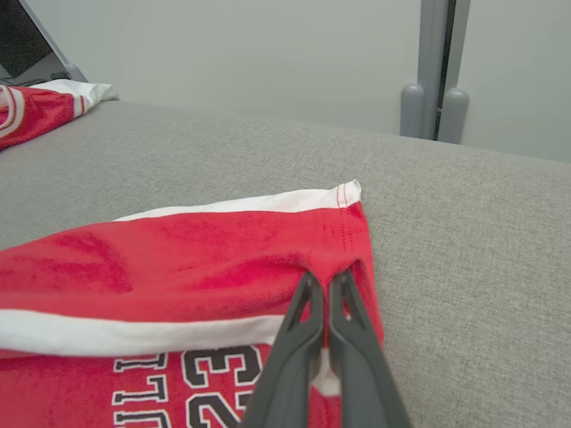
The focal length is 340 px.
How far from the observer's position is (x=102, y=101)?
52.2 cm

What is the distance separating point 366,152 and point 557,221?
0.503ft

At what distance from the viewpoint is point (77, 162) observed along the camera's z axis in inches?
15.01

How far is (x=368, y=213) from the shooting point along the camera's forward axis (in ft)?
0.779

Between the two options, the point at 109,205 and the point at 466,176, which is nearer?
the point at 466,176

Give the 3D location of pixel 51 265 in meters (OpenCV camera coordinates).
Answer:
(-0.161, 0.036, 0.241)

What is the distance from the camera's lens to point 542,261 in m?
0.184

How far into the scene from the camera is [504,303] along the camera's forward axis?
171 mm

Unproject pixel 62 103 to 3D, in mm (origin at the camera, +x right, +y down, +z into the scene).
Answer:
(-283, -140, 465)

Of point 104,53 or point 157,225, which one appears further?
point 104,53

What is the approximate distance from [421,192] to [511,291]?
0.315 feet

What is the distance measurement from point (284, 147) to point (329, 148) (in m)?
0.043

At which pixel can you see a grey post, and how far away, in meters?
(434,51), 0.527 meters

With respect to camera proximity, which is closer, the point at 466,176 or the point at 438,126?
the point at 466,176

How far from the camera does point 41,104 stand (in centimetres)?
45.8

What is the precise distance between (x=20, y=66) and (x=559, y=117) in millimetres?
2388

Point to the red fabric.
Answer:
[155, 268]

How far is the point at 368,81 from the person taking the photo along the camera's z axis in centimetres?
61.8

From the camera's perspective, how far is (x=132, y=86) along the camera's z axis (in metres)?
1.005
